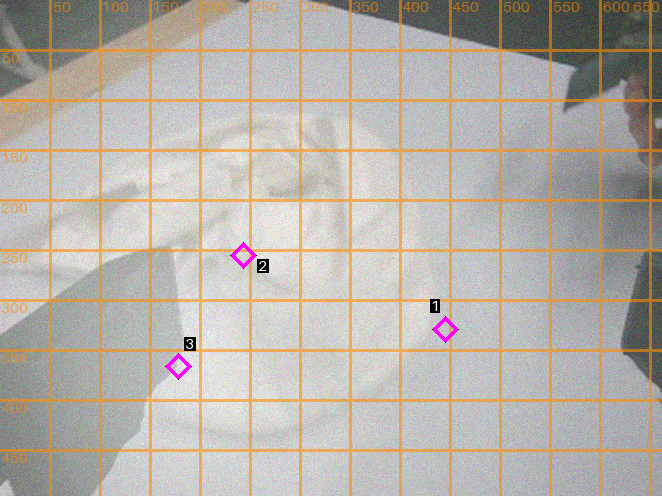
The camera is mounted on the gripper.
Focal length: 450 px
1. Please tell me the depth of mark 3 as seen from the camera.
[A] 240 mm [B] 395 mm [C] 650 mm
[A]
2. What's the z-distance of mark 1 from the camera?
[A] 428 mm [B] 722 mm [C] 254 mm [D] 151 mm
[C]
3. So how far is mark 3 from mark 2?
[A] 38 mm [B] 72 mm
[B]
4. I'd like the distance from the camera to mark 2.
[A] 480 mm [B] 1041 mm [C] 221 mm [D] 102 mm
[C]
